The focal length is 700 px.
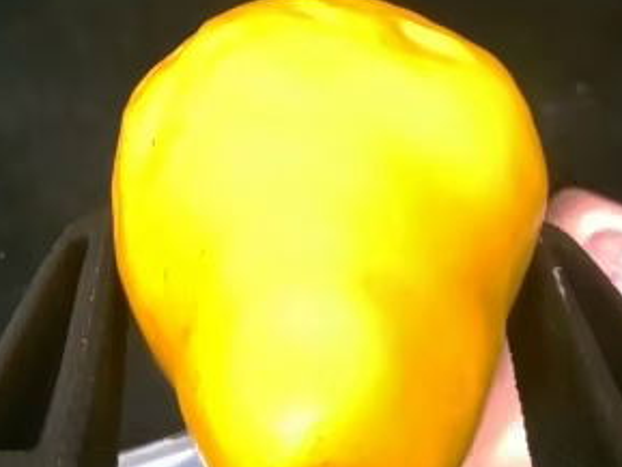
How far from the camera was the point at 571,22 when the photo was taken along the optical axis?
0.182 m

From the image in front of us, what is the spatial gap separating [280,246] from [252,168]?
0.040 ft

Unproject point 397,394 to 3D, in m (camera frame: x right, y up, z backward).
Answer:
(0.009, -0.017, -0.074)

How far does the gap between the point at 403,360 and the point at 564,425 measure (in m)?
0.042

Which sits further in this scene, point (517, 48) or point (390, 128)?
point (517, 48)

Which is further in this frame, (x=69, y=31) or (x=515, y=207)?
(x=69, y=31)

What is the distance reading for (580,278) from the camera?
113 mm

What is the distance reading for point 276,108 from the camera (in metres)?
0.092

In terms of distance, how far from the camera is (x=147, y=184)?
0.319ft

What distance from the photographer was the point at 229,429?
0.077 metres

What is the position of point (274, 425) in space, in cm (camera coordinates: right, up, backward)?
(-0.4, -2.0, -7.3)

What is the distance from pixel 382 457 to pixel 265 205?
0.105ft

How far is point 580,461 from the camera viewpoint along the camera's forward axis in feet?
0.323

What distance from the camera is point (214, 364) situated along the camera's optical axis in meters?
0.080

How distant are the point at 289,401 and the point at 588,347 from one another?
0.050 metres

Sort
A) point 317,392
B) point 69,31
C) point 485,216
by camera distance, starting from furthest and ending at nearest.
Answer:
point 69,31
point 485,216
point 317,392

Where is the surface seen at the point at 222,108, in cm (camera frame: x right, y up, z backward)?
(-1.2, 1.7, -9.4)

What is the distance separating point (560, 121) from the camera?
18.7 cm

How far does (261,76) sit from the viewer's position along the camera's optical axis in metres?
0.095

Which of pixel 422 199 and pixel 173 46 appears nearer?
pixel 422 199

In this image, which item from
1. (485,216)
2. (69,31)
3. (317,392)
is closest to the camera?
(317,392)

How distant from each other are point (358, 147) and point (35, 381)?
0.182 ft
